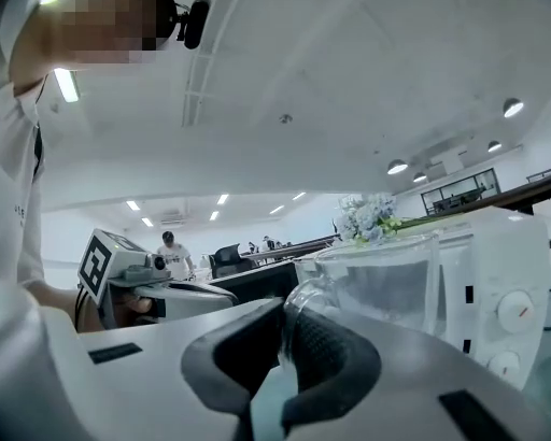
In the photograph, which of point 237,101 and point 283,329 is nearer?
point 283,329

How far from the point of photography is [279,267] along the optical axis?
365 mm

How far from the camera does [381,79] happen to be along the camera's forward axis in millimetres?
1957

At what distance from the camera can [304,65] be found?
1.85 m

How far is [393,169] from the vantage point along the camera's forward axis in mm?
3282

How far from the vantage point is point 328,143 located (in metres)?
3.52

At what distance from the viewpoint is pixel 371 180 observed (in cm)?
443.1

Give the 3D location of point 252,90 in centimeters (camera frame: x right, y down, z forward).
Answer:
(-40.3, -202.0, 213.8)

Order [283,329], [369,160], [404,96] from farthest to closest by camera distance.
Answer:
[369,160]
[404,96]
[283,329]

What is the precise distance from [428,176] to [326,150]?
446.7 cm

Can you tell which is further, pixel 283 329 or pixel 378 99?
pixel 378 99

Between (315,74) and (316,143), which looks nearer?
(315,74)

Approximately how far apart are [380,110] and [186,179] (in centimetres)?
400.1

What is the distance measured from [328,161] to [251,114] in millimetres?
2060

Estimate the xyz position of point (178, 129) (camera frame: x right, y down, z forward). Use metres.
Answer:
(-1.628, -1.471, 2.284)

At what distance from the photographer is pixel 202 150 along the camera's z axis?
2.52m

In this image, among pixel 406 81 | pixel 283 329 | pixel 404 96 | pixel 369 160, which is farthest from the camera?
pixel 369 160

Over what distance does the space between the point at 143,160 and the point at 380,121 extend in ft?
15.42

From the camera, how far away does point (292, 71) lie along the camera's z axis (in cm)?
192.3

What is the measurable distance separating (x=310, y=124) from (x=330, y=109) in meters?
0.51

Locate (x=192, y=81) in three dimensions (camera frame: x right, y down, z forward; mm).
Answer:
(-1149, -1821, 1645)

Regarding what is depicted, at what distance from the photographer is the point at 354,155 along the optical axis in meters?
3.95

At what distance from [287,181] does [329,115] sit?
1613 millimetres
